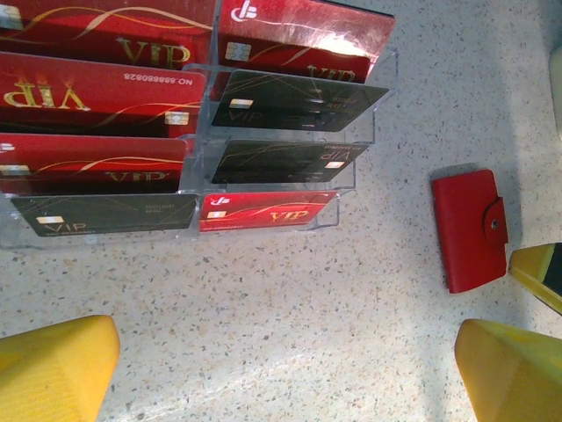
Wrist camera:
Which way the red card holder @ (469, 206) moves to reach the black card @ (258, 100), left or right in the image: left.
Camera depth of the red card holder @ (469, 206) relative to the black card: farther.
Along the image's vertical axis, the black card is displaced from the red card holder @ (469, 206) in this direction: up.
